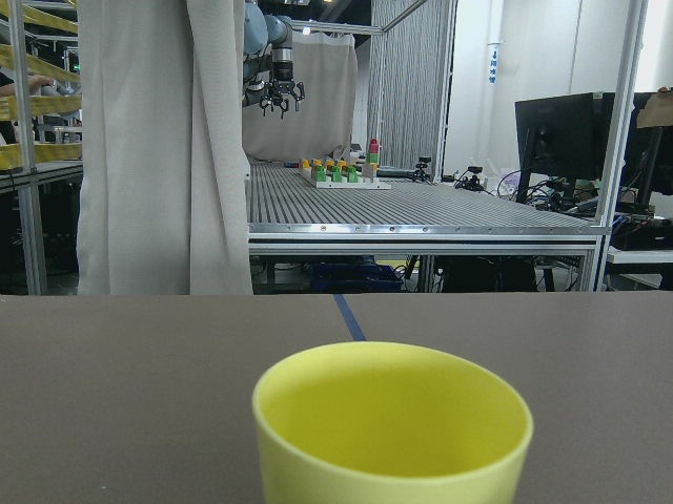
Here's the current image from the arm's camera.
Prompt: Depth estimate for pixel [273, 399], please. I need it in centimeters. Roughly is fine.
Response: 16 centimeters.

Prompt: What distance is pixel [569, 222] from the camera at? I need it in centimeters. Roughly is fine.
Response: 127 centimeters.

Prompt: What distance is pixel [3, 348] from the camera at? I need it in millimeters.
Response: 359 millimeters.

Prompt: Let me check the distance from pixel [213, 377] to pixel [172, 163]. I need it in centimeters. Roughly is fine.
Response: 74 centimeters.

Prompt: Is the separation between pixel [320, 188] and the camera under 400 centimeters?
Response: Yes.

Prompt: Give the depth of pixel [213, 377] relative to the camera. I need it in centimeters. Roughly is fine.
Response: 33 centimeters.

